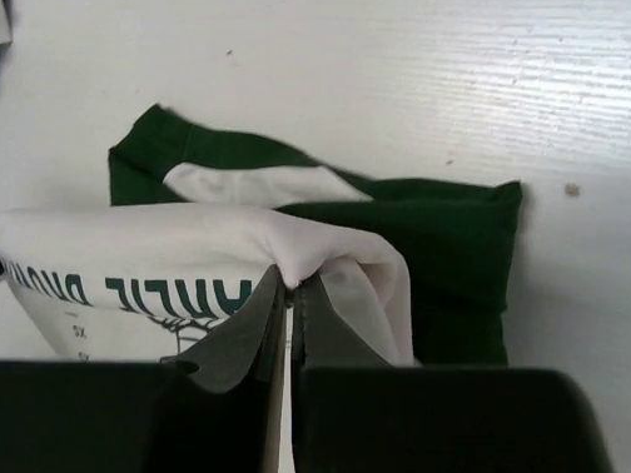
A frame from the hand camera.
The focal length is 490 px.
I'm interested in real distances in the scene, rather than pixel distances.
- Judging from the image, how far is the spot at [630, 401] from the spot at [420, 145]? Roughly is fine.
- 15 centimetres
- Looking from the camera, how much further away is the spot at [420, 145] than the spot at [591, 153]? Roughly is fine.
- 4 centimetres
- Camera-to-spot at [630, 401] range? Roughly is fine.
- 21 centimetres
